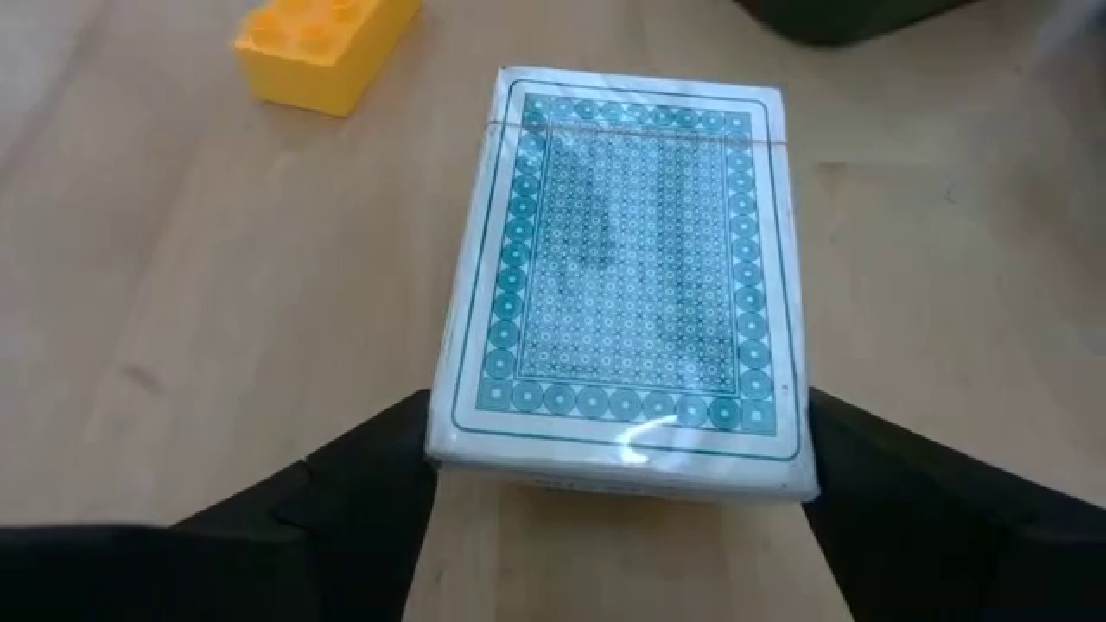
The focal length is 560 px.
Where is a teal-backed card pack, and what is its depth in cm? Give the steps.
Location: (619, 382)
Edge pixels: (457, 269), (798, 298)
Span in the image = sqrt((798 - 457)^2 + (298 - 269)^2) = 342 px
Real span ≈ 6.3 cm
Distance from the camera = focal length * real span / span in the image = 560 * 6.3 / 342 = 10.3 cm
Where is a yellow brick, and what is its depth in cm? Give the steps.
Location: (313, 45)
Edge pixels: (239, 57), (386, 57)
Span in the image = 386 - 239 = 147 px
Real span ≈ 4.3 cm
Distance from the camera = focal length * real span / span in the image = 560 * 4.3 / 147 = 16.4 cm
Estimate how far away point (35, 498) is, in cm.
11.6
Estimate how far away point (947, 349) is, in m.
0.143
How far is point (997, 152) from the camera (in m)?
0.181
